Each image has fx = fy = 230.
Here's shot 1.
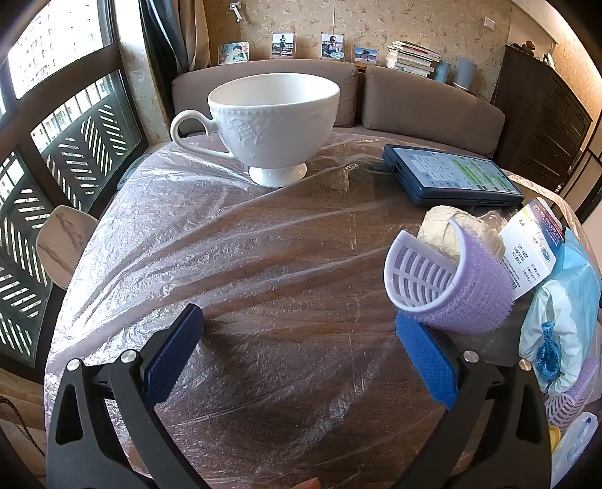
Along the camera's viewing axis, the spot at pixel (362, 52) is 0.875 m out.
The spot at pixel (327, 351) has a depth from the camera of 0.113 m.
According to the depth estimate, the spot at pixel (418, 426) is 0.080 m from the camera.
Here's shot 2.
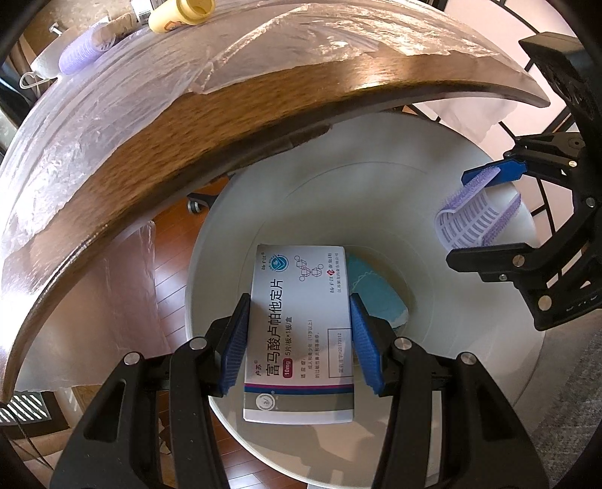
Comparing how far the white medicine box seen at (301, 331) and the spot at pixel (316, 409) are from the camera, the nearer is the spot at pixel (316, 409).
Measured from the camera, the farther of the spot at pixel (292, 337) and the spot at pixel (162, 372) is the spot at pixel (292, 337).
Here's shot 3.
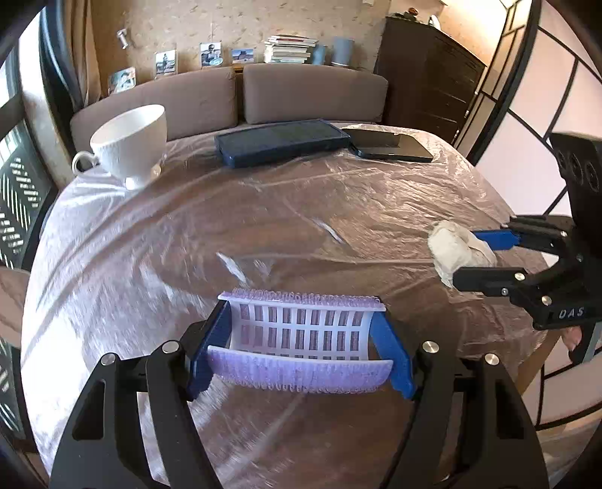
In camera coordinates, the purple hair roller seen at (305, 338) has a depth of 0.102 m.
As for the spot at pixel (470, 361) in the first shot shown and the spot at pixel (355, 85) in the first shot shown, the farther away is the spot at pixel (355, 85) in the first shot shown.
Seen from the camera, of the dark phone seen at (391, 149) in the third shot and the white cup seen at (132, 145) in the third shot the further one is the dark phone.
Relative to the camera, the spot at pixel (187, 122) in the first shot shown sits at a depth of 0.982 m.
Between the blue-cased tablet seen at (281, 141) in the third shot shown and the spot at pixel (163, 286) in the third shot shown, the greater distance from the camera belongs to the blue-cased tablet seen at (281, 141) in the third shot shown.
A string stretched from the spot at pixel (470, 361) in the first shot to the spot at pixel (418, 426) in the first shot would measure 0.057 m.
